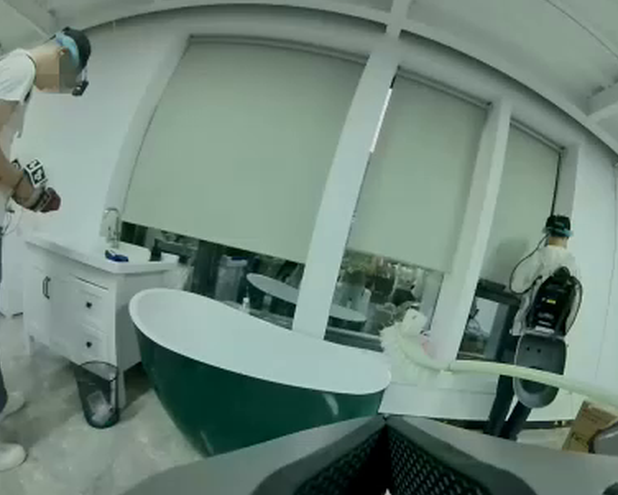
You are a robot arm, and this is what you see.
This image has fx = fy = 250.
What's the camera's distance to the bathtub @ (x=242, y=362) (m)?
Approx. 1.403 m
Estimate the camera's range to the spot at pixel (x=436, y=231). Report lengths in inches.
Approx. 61.0 in
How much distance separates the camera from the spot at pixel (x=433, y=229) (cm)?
Approx. 155.2 cm
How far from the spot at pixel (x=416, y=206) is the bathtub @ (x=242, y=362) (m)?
Approx. 1.481 m
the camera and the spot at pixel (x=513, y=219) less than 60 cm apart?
No
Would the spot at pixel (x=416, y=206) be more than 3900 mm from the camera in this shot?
No
